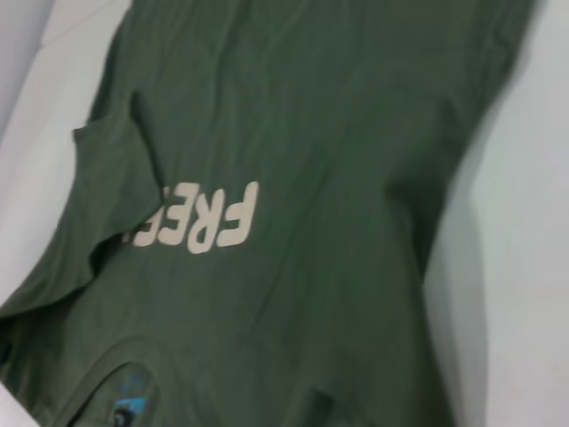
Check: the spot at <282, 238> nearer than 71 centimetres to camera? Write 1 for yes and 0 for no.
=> 1
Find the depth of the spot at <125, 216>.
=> 48.7 centimetres
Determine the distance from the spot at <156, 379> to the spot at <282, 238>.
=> 14.1 centimetres
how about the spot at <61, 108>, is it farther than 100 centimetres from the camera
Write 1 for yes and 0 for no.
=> 0
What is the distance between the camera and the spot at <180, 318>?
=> 38.8 centimetres
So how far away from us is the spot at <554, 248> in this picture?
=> 22.6 centimetres
